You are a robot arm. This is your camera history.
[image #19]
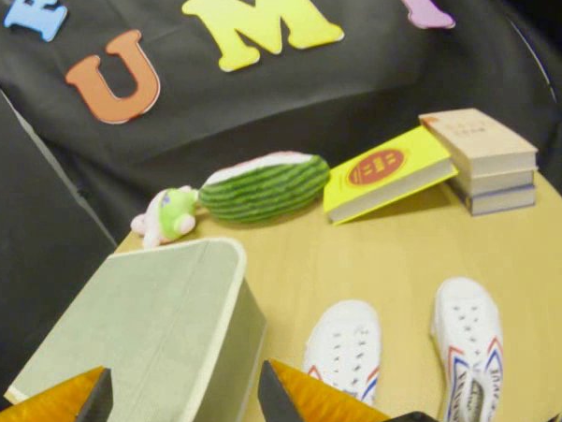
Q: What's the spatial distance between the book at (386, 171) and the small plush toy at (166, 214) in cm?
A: The real-world distance between the book at (386, 171) and the small plush toy at (166, 214) is approximately 51.1 centimetres.
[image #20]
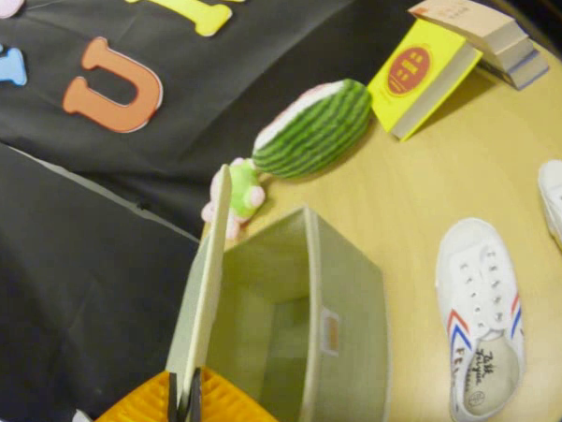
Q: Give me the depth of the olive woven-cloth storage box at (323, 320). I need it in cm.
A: Measured from the camera, the olive woven-cloth storage box at (323, 320) is 23.1 centimetres away.
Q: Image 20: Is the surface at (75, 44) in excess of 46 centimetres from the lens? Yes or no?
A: Yes.
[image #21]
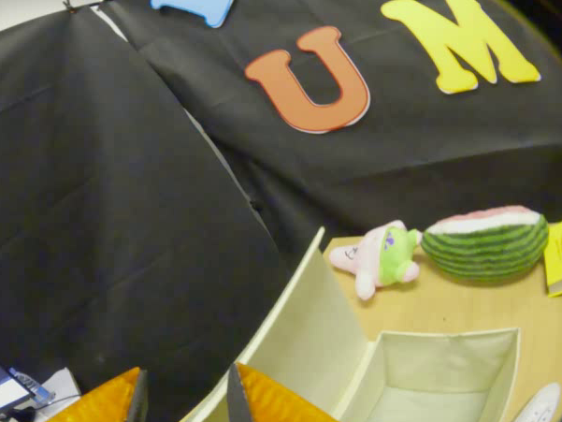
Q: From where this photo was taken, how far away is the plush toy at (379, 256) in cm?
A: The camera is separated from the plush toy at (379, 256) by 65.9 centimetres.
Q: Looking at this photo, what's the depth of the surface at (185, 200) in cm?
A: The surface at (185, 200) lies at roughly 97.0 centimetres from the camera.
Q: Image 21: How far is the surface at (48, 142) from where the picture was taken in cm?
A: The depth of the surface at (48, 142) is 71.4 centimetres.
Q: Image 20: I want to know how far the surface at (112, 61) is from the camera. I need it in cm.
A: Measured from the camera, the surface at (112, 61) is 72.6 centimetres away.
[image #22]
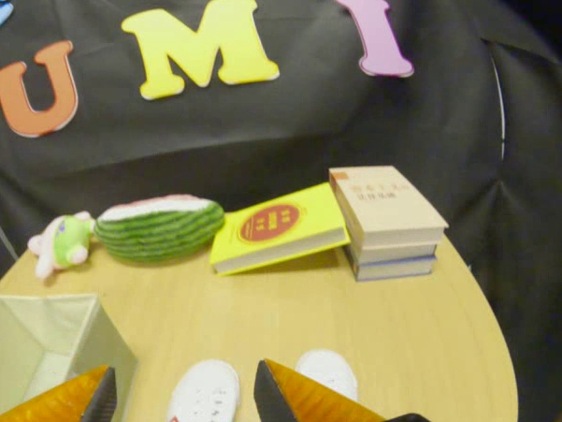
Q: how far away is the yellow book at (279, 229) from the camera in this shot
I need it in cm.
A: Seen from the camera, the yellow book at (279, 229) lies at a depth of 60.3 centimetres.
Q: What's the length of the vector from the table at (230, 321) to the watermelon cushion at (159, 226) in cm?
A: The distance separating the table at (230, 321) and the watermelon cushion at (159, 226) is roughly 25.9 centimetres.
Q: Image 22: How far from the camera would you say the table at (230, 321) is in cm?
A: From where the picture was taken, the table at (230, 321) is about 48.8 centimetres away.
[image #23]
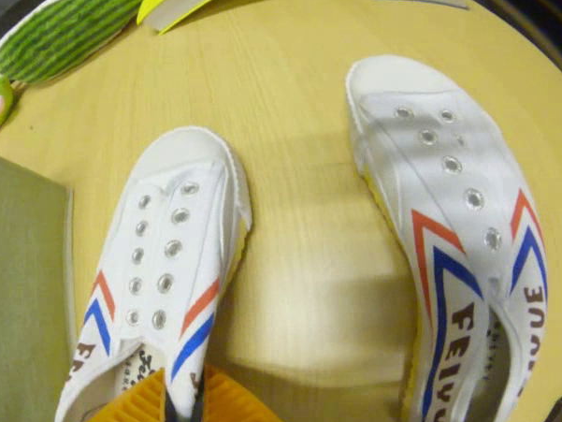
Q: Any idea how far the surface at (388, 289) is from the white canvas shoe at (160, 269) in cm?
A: The straight-line distance between the surface at (388, 289) and the white canvas shoe at (160, 269) is 12.2 centimetres.
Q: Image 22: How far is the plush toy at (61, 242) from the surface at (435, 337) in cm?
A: The distance from the plush toy at (61, 242) to the surface at (435, 337) is 81.3 centimetres.
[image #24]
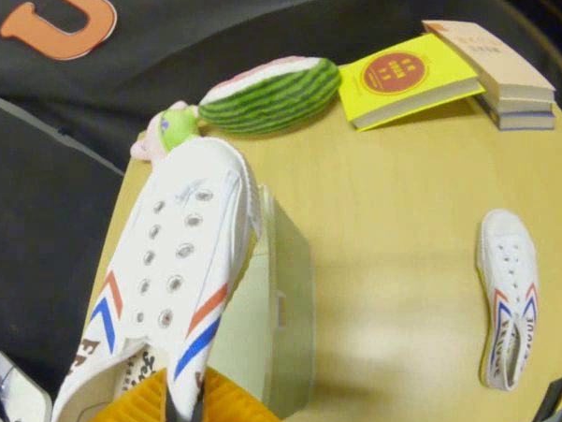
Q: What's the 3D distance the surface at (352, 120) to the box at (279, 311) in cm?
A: A string stretched from the surface at (352, 120) to the box at (279, 311) would measure 41.7 centimetres.
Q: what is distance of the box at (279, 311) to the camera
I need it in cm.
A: The camera is separated from the box at (279, 311) by 28.2 centimetres.
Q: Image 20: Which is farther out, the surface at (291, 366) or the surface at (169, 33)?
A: Of the two, the surface at (291, 366) and the surface at (169, 33), the farther is the surface at (169, 33).
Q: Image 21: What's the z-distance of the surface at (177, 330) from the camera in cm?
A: From the lens, the surface at (177, 330) is about 93.8 centimetres away.
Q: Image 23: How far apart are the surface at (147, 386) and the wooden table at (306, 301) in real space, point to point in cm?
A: The estimated distance from the wooden table at (306, 301) to the surface at (147, 386) is 9.9 centimetres.
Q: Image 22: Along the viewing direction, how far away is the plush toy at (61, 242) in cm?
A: Along the camera's viewing axis, the plush toy at (61, 242) is 58.1 centimetres out.
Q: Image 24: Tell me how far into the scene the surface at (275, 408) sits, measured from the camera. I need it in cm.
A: The surface at (275, 408) has a depth from the camera of 23.4 centimetres.
